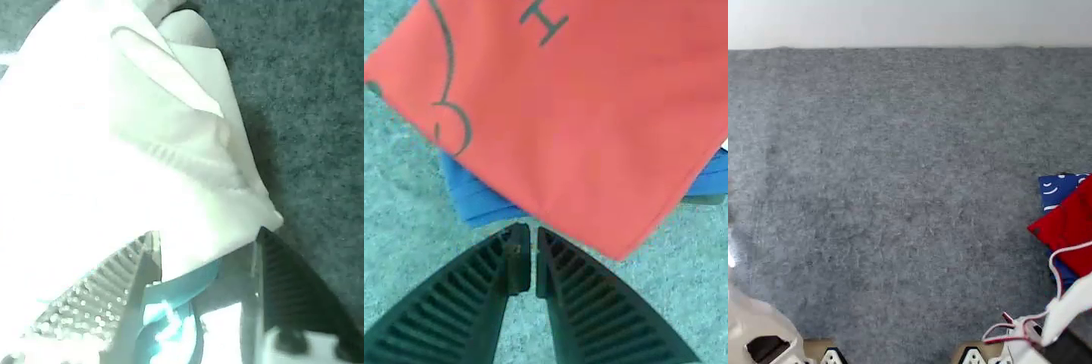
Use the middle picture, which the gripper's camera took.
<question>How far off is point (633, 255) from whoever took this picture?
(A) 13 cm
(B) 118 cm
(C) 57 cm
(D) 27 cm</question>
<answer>D</answer>
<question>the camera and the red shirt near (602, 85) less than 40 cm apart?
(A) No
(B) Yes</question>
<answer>B</answer>
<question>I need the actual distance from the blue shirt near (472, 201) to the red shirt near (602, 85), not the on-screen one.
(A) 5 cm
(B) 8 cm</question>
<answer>B</answer>
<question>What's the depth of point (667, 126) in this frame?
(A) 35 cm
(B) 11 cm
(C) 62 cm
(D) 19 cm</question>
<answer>D</answer>
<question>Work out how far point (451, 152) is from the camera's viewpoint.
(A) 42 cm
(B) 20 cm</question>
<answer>B</answer>
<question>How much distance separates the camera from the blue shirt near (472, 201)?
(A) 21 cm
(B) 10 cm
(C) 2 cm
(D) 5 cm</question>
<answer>A</answer>
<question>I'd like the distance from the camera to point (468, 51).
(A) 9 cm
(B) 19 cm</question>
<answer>B</answer>
